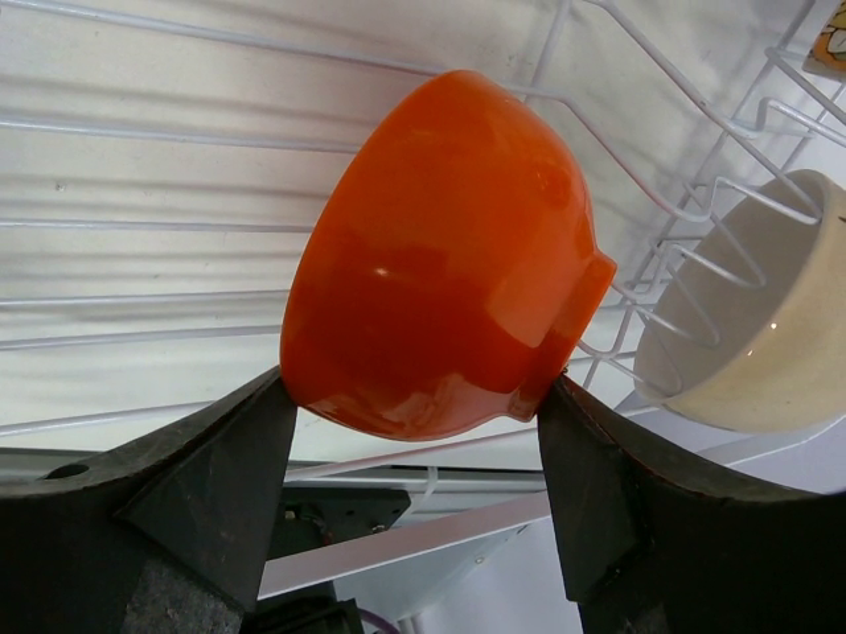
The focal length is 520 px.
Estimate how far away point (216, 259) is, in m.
0.204
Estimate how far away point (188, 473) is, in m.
0.089
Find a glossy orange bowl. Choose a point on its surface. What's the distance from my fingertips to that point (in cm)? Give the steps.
Where the fingertips would meet: pixel (414, 378), depth ≈ 14.9 cm
Glossy orange bowl: pixel (454, 278), depth ≈ 11.4 cm
Ahead = object depth − fingertip depth = 11.4 − 14.9 = -3.5 cm
Right of the fingertips ≈ 1.0 cm
Down from the fingertips ≈ -2.6 cm
Straight-line distance = √(ahead² + right² + down²) = √((-3.5)² + 1.0² + (-2.6)²) = 4.5 cm
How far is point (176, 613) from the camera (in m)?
0.086
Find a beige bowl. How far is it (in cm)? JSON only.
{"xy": [773, 373], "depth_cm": 18.4}
